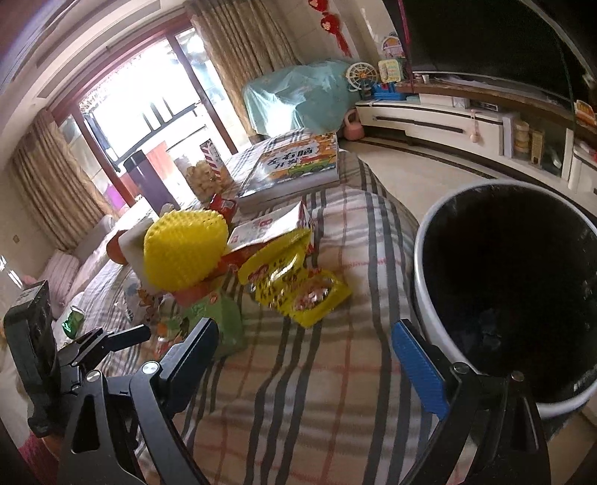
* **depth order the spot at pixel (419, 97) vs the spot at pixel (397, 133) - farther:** spot at pixel (397, 133)
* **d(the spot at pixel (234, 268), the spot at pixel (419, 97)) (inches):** 57.3
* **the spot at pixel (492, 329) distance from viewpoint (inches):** 7.5
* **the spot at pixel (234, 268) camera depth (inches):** 8.6
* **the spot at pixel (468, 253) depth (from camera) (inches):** 7.1
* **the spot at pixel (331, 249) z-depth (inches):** 7.8
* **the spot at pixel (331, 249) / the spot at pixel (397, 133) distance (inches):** 61.4
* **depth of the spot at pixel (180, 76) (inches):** 88.2
